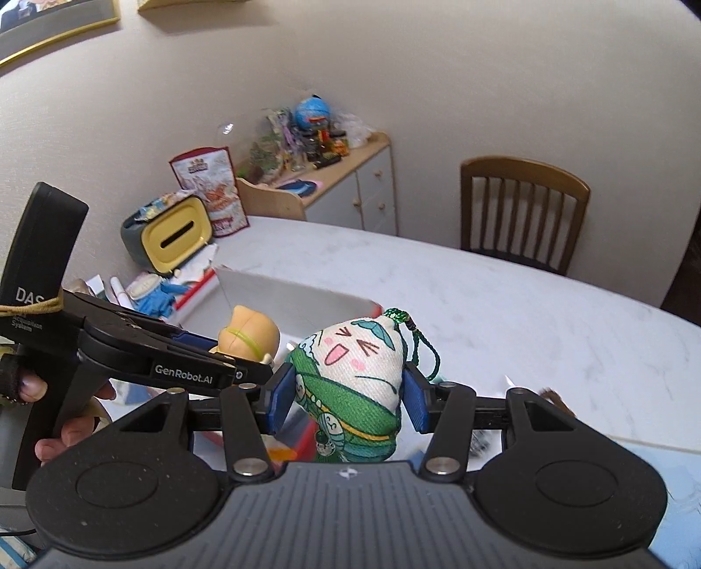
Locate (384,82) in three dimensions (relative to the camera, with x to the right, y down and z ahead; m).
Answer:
(0.134, -0.765, 1.019)

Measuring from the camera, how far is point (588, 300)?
0.46m

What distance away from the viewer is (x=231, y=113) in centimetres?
89.0

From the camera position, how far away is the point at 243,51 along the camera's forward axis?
837 millimetres

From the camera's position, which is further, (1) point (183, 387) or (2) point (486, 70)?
(2) point (486, 70)

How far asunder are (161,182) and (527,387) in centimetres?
93.3

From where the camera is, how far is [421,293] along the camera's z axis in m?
0.53

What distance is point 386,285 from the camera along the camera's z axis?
559mm

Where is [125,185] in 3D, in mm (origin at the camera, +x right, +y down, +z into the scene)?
(-560, -271, 659)

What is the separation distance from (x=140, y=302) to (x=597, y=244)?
144.5cm

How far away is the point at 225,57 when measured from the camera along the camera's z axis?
78.7cm

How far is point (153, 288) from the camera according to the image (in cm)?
60.7

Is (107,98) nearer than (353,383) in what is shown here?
No

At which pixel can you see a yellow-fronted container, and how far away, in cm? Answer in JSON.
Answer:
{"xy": [176, 238], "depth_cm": 66.5}

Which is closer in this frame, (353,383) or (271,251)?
(353,383)

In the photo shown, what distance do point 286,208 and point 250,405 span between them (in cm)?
76.1

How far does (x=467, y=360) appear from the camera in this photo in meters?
0.42

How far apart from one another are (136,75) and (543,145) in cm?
124.7
